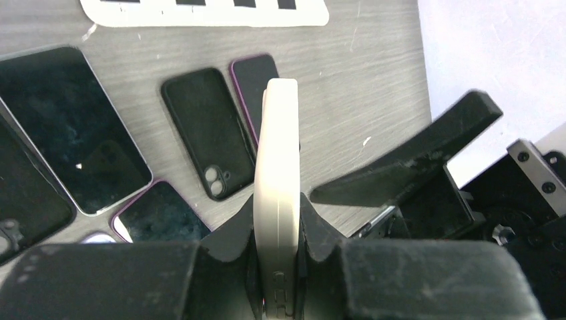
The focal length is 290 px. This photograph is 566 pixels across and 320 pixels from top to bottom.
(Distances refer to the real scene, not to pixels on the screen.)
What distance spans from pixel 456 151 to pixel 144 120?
28.1 centimetres

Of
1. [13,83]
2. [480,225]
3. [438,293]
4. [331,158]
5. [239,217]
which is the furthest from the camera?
[331,158]

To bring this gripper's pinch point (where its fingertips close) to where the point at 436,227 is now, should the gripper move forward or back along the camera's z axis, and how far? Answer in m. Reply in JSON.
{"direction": "forward", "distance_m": 0.040}

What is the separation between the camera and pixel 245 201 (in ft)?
1.24

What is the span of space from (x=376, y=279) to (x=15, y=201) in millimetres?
306

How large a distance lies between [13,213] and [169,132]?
14.5cm

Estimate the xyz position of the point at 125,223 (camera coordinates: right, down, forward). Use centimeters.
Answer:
(-15.7, 6.2, 28.5)

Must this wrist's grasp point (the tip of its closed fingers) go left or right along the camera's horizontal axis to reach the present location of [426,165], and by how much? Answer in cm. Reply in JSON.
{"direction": "right", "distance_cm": 9.5}

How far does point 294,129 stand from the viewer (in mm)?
98

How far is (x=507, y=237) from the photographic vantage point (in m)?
0.16

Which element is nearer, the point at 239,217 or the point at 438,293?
the point at 438,293

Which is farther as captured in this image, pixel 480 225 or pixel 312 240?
pixel 480 225

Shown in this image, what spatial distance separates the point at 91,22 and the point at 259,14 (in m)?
0.20

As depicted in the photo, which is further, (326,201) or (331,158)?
(331,158)

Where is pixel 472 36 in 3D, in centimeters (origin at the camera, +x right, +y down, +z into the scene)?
(41.6, -27.4, 62.7)

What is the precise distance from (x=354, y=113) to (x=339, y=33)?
0.14m

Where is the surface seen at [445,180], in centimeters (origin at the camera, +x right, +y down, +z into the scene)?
(10.6, 1.3, 18.7)

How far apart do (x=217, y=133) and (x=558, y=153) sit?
0.980ft

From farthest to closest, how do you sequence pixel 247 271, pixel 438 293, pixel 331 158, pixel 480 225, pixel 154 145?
pixel 331 158, pixel 154 145, pixel 480 225, pixel 247 271, pixel 438 293

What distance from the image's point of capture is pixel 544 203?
14.8 cm

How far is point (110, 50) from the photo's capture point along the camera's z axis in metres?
0.28

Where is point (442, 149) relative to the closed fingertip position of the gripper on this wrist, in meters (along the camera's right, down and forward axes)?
(0.099, -0.025, 0.023)

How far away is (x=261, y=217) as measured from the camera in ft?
0.27

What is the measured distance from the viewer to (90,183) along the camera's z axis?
26.4 cm

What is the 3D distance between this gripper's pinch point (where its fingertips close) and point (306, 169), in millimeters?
303

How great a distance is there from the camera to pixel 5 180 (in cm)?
22.9

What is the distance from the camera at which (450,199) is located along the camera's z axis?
0.598 ft
